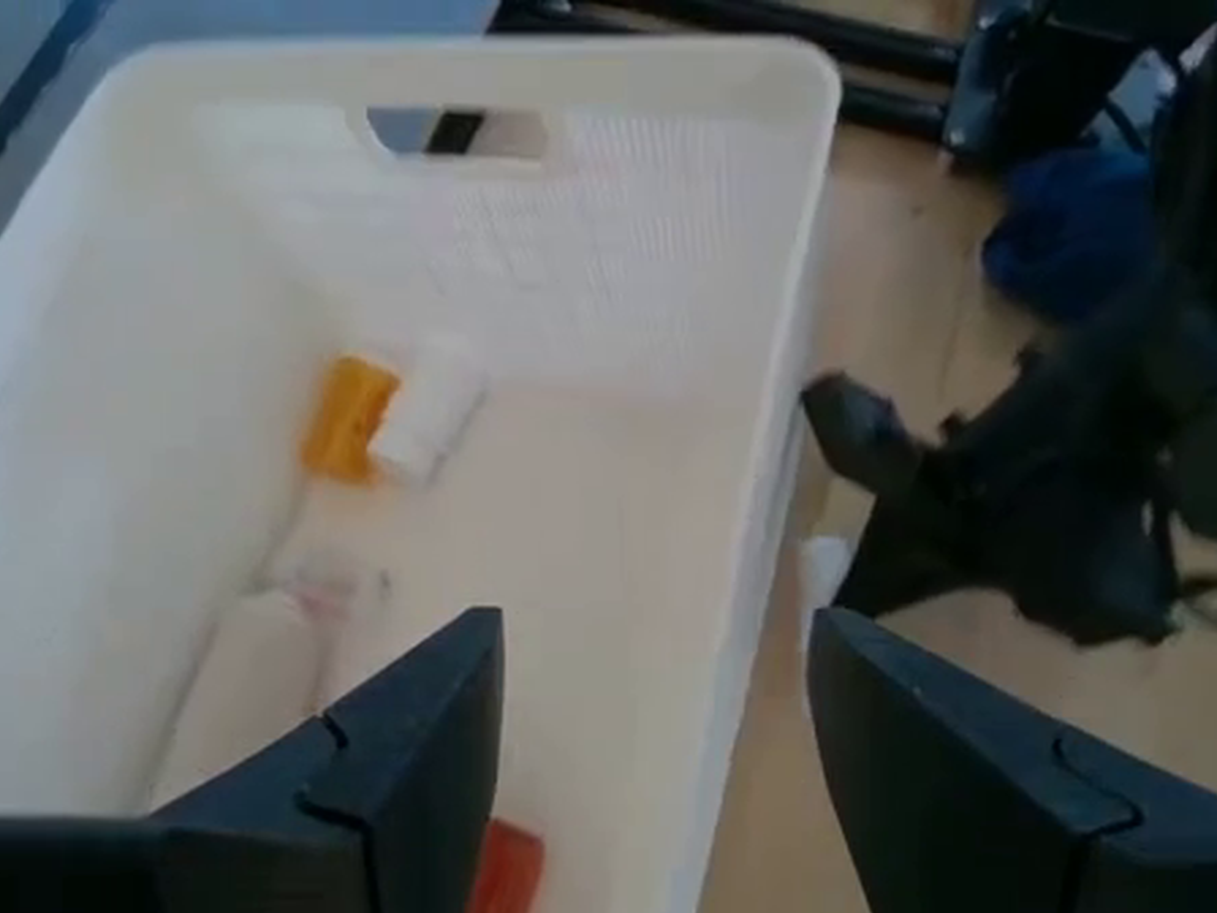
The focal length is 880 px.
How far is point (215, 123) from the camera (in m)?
0.356
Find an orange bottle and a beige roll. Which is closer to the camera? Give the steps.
Orange bottle: pixel (346, 417), depth: about 48.9 cm
Beige roll: pixel (251, 677), depth: about 42.3 cm
Depths: 42.3 < 48.9
Closer to the camera: beige roll
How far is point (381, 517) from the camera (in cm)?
49.2
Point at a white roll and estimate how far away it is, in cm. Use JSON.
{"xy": [438, 408], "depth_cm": 48.5}
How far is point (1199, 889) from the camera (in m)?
0.047
